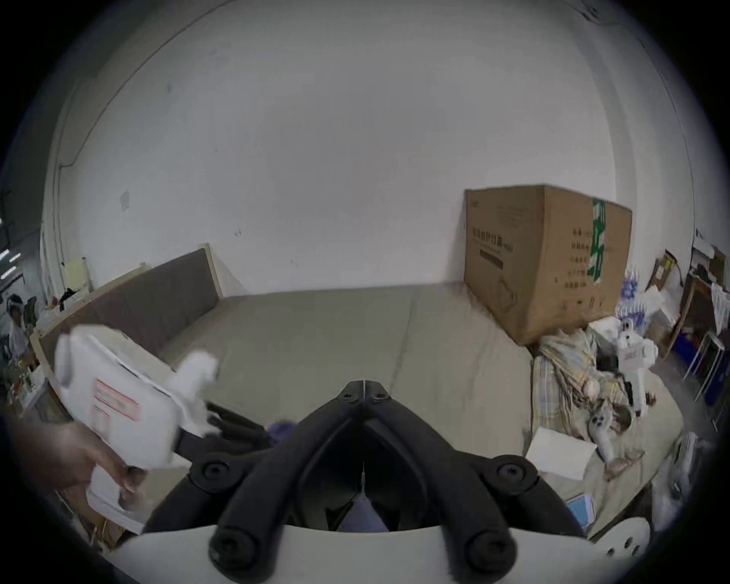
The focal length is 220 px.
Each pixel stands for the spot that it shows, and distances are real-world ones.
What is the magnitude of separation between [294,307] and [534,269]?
969mm

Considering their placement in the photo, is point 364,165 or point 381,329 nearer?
point 381,329

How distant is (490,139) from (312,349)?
49.56 inches

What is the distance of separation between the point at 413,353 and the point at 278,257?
899 mm

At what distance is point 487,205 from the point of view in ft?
2.41

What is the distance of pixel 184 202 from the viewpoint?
40.21 inches

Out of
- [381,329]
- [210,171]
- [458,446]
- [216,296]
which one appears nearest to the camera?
[458,446]

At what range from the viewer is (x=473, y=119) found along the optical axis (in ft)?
2.49

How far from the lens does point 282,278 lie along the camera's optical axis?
1183 mm

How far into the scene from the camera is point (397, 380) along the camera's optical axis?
1.692ft

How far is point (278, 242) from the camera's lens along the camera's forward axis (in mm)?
1101

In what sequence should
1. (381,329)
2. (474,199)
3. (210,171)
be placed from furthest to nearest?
(210,171) > (474,199) > (381,329)

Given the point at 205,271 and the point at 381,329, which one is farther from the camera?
the point at 205,271

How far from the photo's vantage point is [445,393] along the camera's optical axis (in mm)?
456

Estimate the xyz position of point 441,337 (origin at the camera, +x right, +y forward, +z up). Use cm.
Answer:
(25.0, 66.7, -14.7)

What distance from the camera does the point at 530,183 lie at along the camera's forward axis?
2.792 ft

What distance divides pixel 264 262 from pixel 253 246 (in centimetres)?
11.2

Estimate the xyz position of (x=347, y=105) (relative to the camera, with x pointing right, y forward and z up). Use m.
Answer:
(-0.085, 0.797, 0.914)

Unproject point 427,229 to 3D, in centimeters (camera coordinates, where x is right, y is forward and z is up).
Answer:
(31.1, 102.3, 31.3)

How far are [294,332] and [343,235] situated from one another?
547 millimetres

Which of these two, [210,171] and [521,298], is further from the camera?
[210,171]

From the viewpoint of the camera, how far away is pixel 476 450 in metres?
0.30

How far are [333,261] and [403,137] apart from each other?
0.72m
